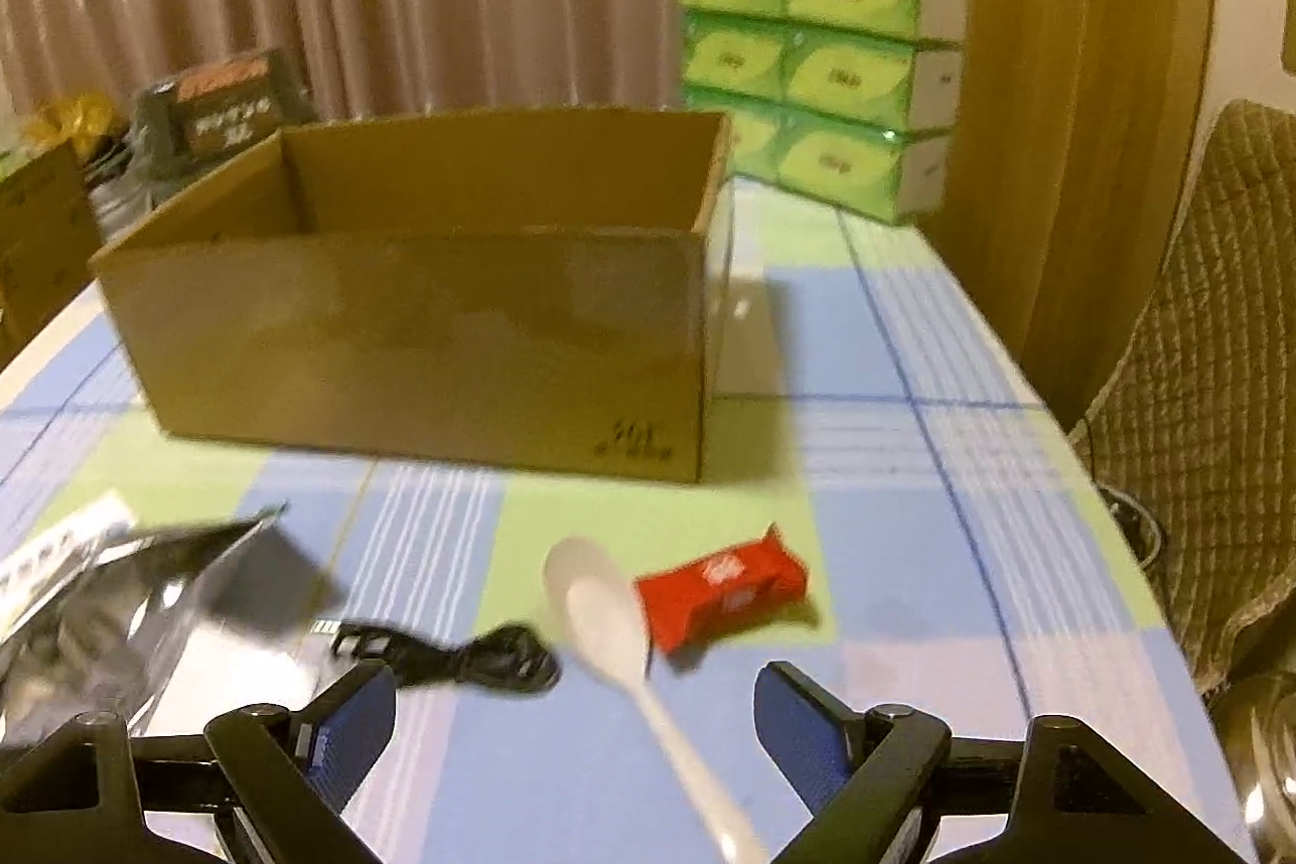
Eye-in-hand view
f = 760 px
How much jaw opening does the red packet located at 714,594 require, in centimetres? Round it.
In reality, the red packet located at 714,594 is 3 centimetres wide.
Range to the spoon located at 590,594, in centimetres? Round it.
The spoon located at 590,594 appears at a camera distance of 29 centimetres.
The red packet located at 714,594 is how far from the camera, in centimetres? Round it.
The camera is separated from the red packet located at 714,594 by 27 centimetres.
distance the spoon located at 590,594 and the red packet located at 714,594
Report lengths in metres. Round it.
The distance from the spoon located at 590,594 to the red packet located at 714,594 is 0.05 metres.
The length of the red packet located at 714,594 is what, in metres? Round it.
The longest side of the red packet located at 714,594 is approximately 0.06 metres.
